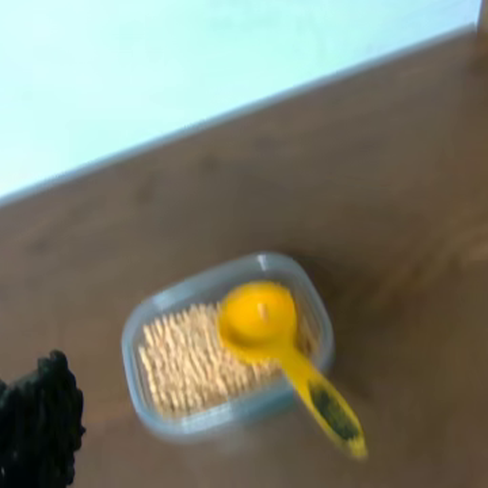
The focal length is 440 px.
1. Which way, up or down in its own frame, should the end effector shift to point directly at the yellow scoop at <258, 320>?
down
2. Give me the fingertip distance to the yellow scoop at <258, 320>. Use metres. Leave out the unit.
0.260
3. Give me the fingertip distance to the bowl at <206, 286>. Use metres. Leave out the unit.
0.290
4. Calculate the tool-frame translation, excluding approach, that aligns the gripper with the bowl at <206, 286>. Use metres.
left 0.072; down 0.120
